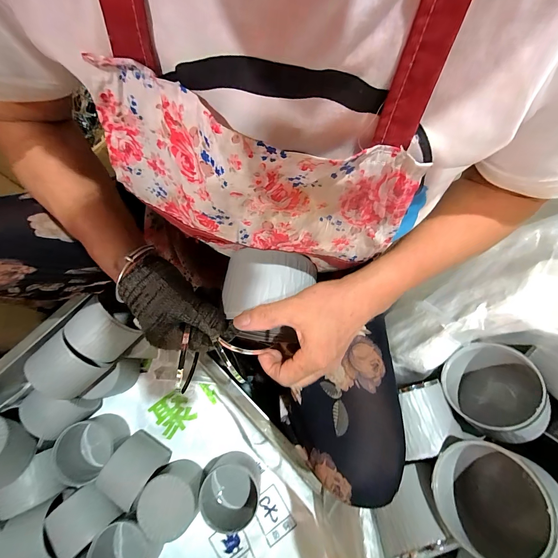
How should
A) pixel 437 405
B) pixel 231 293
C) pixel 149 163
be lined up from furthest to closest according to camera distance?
pixel 437 405 > pixel 231 293 > pixel 149 163

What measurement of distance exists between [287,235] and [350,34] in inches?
5.23

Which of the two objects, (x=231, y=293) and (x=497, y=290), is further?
(x=497, y=290)

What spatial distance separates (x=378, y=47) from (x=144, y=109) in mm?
134

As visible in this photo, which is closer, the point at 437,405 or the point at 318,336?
the point at 318,336

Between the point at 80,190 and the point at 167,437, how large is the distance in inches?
21.52

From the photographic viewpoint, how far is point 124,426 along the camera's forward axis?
0.626 m

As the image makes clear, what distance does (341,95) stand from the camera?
5.84 inches

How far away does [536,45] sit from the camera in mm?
122

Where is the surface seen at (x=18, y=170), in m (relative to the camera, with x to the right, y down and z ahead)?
(-0.246, -0.102, 0.269)

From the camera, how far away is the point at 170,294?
25.9cm

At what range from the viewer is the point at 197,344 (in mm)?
271

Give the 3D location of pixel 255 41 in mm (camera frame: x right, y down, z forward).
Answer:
(-11, -112, 135)

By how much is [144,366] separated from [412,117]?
675 millimetres

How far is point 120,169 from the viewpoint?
0.747ft

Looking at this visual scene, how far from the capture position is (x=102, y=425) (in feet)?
2.048

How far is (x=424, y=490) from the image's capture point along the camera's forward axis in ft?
1.127

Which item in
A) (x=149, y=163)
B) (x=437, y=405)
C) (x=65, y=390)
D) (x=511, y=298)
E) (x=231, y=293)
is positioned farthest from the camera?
(x=65, y=390)

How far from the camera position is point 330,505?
1.311 ft

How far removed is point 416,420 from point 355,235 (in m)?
0.276

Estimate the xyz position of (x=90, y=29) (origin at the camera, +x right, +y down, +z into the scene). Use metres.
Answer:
(-0.094, -0.124, 0.142)

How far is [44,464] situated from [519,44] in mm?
791

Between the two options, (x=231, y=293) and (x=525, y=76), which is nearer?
(x=525, y=76)
